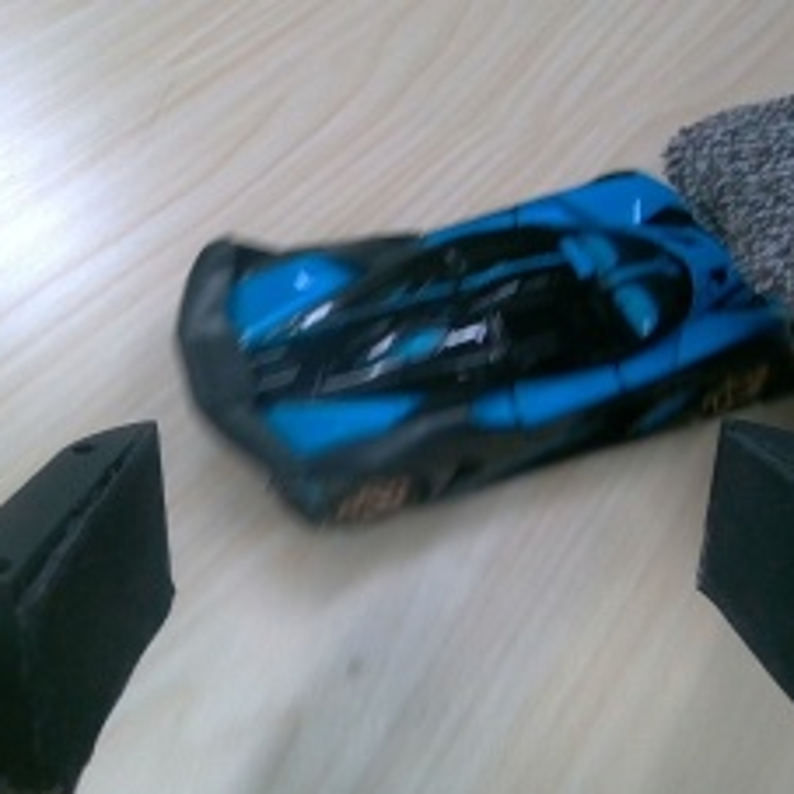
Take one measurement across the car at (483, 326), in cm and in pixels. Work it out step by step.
Real size ≈ 6.2 cm
Opposite edges: (466, 223), (509, 478)
Size in pixels = √((509 − 466)² + (478 − 223)²) = 259 px
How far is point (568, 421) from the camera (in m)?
0.165
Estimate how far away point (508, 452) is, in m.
0.167
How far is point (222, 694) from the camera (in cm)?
15.5
